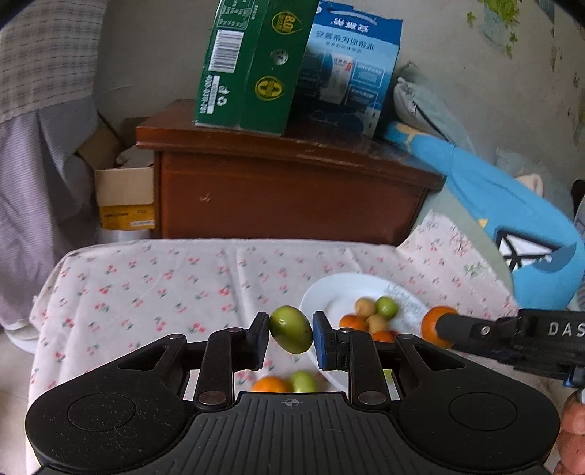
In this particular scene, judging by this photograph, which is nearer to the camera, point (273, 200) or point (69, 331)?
point (69, 331)

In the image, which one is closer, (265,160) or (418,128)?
(265,160)

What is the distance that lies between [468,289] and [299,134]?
355mm

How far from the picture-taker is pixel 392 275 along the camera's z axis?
43.7cm

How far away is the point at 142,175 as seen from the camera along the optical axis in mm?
423

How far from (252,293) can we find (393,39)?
0.579m

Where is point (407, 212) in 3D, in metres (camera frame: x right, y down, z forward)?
(0.213, -0.075, 0.475)

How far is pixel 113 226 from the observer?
1.523 ft

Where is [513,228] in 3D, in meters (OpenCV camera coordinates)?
(0.323, -0.036, 0.303)

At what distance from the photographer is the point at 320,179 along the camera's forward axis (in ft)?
1.262

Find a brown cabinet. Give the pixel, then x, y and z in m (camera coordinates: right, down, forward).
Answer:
(285, 189), at (-0.011, -0.090, 0.381)

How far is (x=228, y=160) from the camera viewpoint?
0.331 meters

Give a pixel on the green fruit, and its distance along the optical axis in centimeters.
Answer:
[290, 328], 14.4 centimeters

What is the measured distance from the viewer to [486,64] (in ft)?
2.171

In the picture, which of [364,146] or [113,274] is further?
[364,146]

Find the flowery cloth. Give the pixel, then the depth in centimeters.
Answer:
(146, 285), 29.9 centimeters

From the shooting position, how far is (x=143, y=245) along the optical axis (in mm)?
346

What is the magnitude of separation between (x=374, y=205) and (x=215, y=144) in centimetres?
27.3

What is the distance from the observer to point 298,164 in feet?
1.179

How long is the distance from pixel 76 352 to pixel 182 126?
284 mm
